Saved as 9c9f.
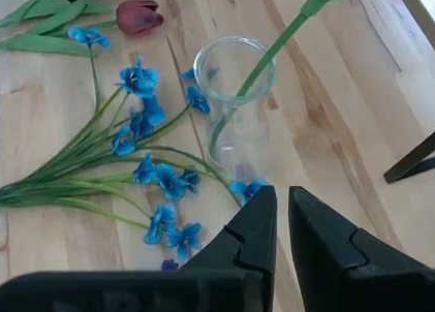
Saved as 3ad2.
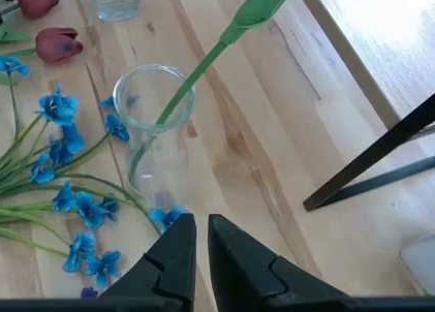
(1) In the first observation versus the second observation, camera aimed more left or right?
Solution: left
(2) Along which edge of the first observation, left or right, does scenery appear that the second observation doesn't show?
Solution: left
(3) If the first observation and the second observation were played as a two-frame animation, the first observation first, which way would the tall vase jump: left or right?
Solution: left
